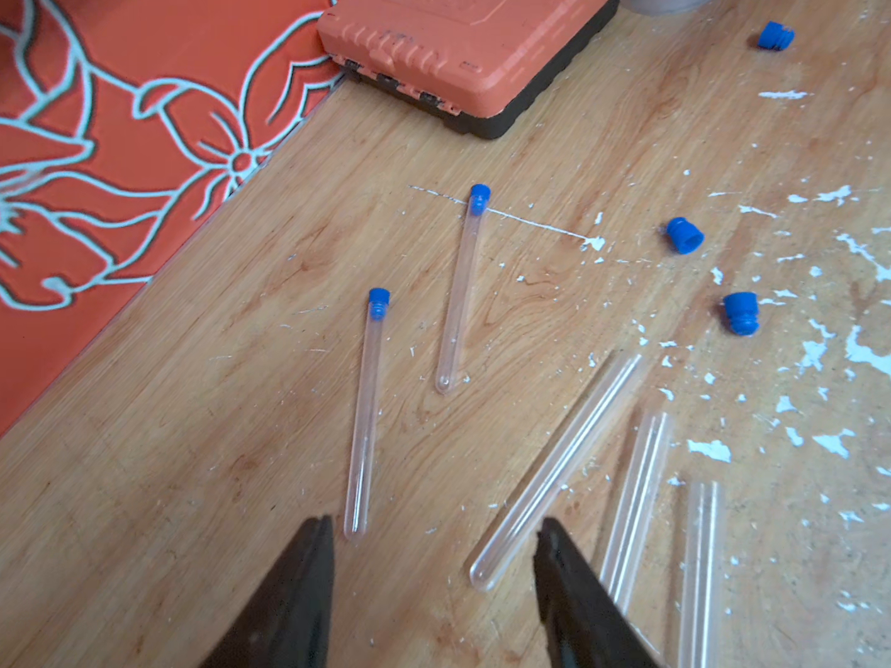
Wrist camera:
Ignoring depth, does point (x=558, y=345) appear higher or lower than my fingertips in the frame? higher
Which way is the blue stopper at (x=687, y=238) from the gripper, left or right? right
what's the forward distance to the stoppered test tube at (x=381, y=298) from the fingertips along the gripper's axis 22.4 centimetres
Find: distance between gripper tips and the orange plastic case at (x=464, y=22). 40.0 centimetres
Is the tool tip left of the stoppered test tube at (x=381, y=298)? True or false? false
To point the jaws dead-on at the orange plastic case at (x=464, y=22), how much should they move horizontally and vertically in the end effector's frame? right 2.5 centimetres, up 12.4 centimetres
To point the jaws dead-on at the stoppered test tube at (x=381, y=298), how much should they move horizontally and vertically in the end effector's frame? left 4.2 centimetres, down 5.5 centimetres
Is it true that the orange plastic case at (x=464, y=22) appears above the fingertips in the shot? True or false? true
